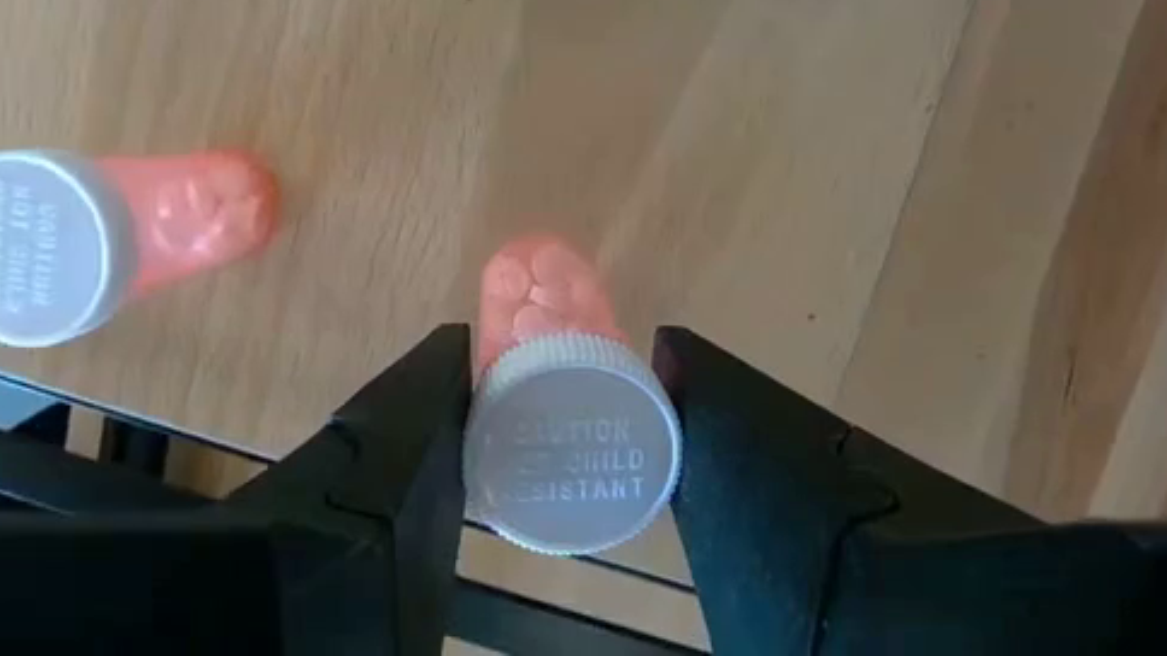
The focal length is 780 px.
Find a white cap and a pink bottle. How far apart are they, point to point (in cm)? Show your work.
White cap: at (572, 449), depth ≈ 8.9 cm
Pink bottle: at (68, 232), depth ≈ 10.2 cm
Offset in the image plane ≈ 6.9 cm
Depth offset = 10.2 − 8.9 = 1.3 cm
Straight-line distance = √(offset in the image plane² + depth offset²) = √(6.9² + 1.3²) = 7.0 cm
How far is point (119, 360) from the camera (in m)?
0.170
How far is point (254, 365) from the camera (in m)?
0.167
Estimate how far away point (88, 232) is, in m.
0.101
